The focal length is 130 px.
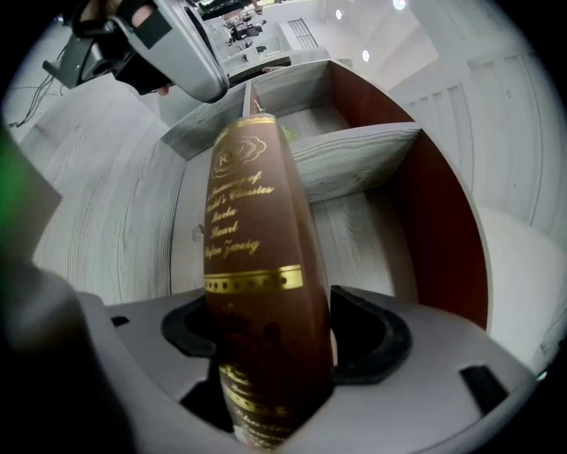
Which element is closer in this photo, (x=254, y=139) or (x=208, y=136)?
(x=254, y=139)

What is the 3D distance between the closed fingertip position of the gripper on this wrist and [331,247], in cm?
13.5

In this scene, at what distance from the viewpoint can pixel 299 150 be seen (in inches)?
4.77

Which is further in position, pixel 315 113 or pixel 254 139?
pixel 315 113

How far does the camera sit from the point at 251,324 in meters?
0.07

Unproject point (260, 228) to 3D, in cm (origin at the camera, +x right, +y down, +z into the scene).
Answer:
(-1.4, 0.4, 8.1)

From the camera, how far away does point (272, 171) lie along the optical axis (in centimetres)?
9.4

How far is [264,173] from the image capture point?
0.303 ft

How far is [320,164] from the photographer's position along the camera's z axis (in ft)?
0.47

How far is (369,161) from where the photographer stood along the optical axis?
0.471 ft

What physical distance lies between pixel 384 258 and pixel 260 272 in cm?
20.7

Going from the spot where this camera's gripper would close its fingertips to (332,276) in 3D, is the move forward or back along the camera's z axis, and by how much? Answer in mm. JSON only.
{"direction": "forward", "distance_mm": 90}

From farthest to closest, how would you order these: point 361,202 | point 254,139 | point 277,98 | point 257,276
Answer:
point 277,98 → point 361,202 → point 254,139 → point 257,276

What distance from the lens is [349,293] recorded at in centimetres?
9.9

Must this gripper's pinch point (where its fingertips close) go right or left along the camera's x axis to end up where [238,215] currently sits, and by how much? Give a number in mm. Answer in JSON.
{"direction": "left", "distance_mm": 22}

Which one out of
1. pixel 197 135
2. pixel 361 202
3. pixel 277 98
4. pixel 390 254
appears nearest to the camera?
pixel 390 254

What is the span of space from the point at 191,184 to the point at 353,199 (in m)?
0.44

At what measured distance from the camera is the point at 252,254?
7.6 centimetres

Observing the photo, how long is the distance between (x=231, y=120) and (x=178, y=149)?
218 millimetres

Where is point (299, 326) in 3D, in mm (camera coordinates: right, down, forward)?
(10, 61, 66)

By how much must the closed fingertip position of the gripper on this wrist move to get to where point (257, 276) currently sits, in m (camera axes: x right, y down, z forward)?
(-0.008, -0.022, -0.035)

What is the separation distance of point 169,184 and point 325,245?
1.535 feet

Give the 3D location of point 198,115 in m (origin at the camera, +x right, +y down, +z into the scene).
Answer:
(-0.239, -0.302, 0.282)

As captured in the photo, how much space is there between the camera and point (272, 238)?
3.10 inches

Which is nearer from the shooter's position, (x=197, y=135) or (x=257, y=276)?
(x=257, y=276)

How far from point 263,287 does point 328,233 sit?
173mm

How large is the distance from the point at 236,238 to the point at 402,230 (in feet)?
0.83
